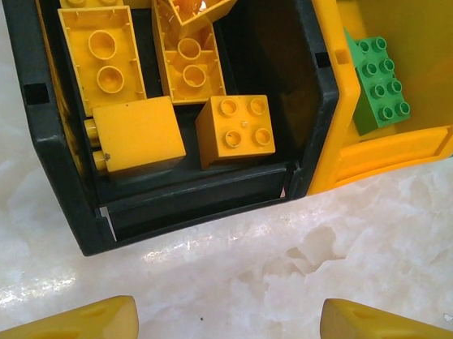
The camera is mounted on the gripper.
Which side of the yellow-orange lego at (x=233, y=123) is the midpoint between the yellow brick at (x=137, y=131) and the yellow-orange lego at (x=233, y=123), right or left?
left
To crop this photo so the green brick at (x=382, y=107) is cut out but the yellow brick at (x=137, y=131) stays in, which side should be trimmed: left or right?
right
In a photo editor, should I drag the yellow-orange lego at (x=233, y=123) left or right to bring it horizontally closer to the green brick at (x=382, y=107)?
right
